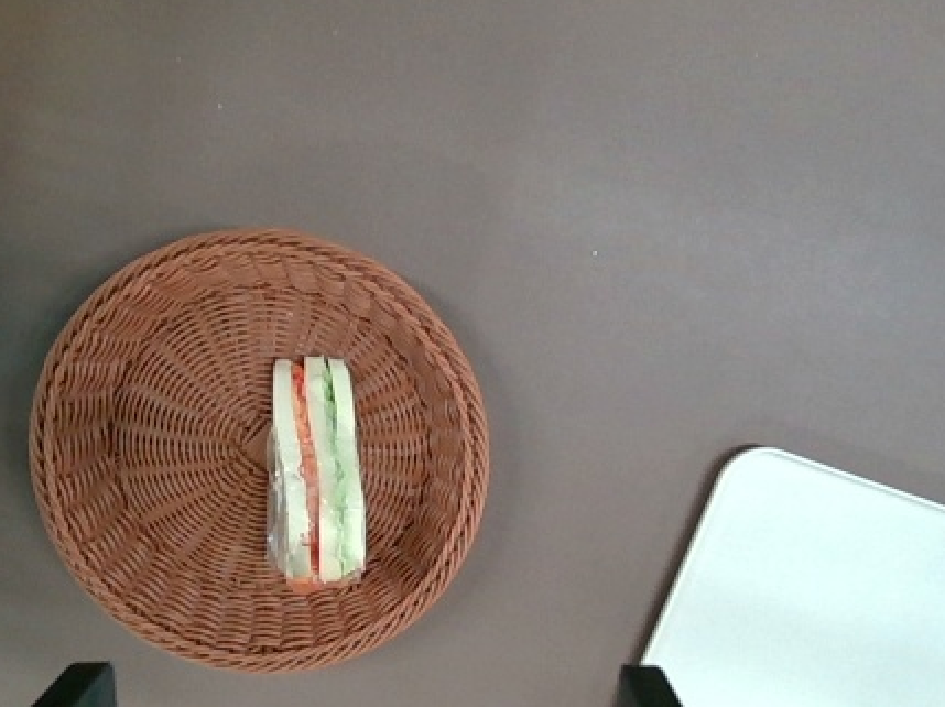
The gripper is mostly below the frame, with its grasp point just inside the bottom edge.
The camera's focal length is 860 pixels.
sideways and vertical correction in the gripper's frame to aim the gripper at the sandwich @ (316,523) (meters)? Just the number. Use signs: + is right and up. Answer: [-0.057, -0.073]
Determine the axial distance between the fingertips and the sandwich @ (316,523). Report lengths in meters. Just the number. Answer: 0.328
